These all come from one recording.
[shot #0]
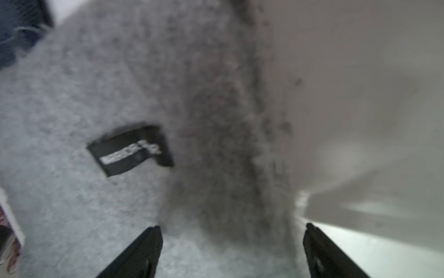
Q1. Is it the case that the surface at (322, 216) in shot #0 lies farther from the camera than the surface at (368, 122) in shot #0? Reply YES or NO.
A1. YES.

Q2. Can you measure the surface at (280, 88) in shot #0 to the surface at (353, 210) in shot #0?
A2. 69 mm.

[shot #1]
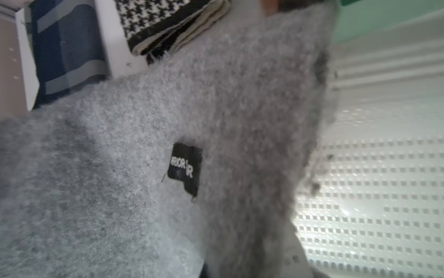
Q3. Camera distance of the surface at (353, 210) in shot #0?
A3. 90 mm.

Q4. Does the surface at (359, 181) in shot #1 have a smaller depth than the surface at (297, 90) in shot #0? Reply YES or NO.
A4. NO.

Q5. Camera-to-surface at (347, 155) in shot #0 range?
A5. 83 mm.

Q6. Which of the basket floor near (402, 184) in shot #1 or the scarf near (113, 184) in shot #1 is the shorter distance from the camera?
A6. The scarf.

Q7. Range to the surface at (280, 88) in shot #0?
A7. 85 mm.

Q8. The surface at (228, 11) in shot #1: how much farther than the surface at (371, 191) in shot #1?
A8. 59 mm.

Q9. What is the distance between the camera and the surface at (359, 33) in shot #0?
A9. 66 mm.

